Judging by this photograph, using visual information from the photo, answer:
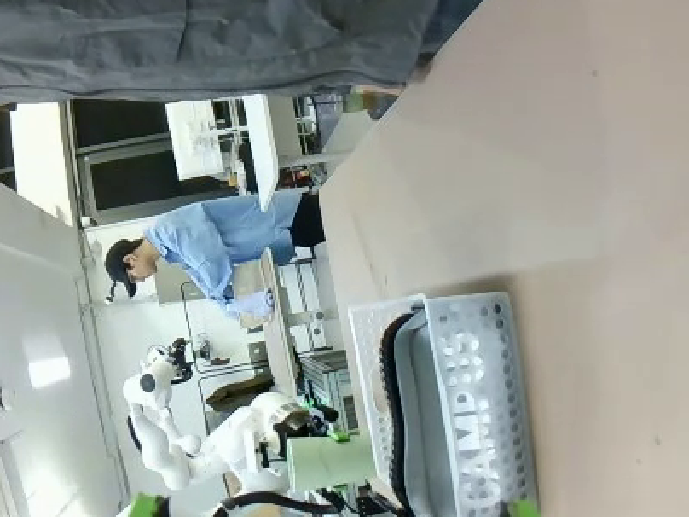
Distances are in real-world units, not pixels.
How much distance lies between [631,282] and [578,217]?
6.0cm

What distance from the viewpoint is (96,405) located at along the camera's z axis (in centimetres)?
458.6

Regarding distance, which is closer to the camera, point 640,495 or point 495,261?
point 640,495

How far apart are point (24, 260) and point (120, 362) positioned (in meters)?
1.493

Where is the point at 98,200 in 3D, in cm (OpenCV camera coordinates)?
(-209.1, -52.7, 497.7)

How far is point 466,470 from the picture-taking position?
0.456m

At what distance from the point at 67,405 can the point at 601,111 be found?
435.8 cm

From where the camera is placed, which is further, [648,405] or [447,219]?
[447,219]

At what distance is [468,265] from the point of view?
547 mm

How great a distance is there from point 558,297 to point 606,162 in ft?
0.358

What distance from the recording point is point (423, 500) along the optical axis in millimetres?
485

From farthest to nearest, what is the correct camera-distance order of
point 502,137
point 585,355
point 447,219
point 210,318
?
point 210,318 > point 447,219 > point 502,137 > point 585,355

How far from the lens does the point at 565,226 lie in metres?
0.381

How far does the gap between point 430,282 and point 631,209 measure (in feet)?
1.137

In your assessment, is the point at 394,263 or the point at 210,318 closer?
the point at 394,263

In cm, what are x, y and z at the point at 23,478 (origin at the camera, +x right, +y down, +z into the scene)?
(-177.9, 119.7, 293.8)

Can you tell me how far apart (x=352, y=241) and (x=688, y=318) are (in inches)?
28.24

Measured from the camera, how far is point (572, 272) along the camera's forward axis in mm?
382

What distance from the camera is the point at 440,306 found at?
0.453 m

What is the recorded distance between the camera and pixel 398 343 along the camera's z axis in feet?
1.660

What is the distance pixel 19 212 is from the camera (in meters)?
3.669

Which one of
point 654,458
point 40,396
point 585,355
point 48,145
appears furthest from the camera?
point 48,145

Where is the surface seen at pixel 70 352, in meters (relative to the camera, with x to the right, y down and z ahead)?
(-2.057, 0.681, 4.289)
